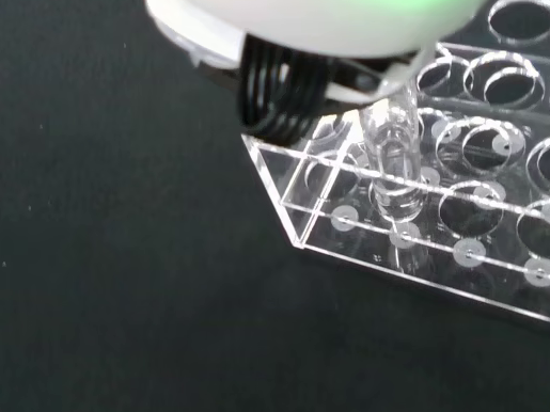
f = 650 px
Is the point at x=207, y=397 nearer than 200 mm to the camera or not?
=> no
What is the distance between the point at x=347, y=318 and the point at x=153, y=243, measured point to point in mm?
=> 90
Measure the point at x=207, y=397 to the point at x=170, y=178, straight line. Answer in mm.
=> 100
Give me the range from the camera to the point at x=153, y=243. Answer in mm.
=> 275
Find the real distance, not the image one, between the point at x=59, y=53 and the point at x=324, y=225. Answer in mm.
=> 185
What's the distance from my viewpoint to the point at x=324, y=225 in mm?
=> 258
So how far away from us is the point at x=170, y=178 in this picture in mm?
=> 290
